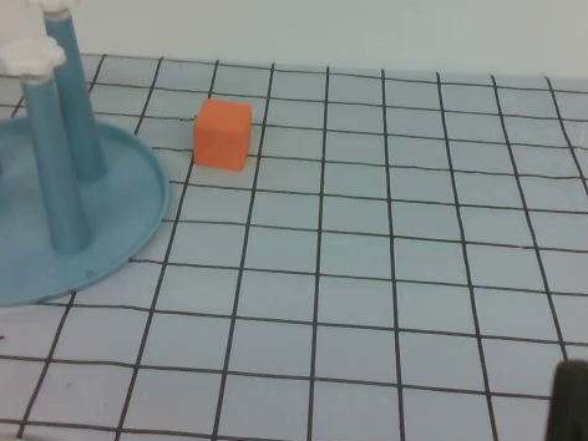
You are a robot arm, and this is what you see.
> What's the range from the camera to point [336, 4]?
Looks like 580 millimeters.
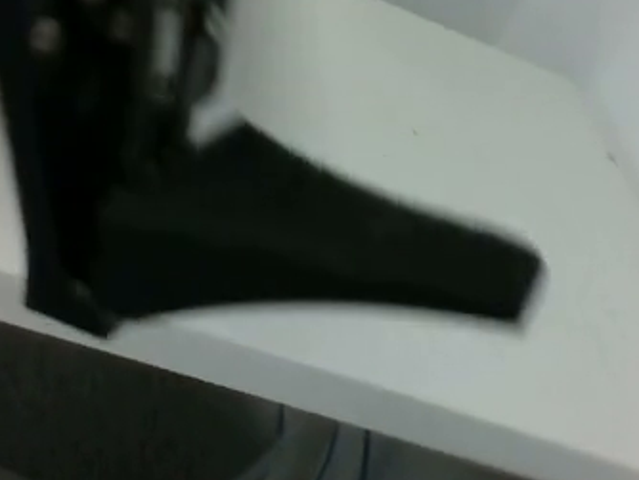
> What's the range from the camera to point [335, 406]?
Looks like 599 millimeters.
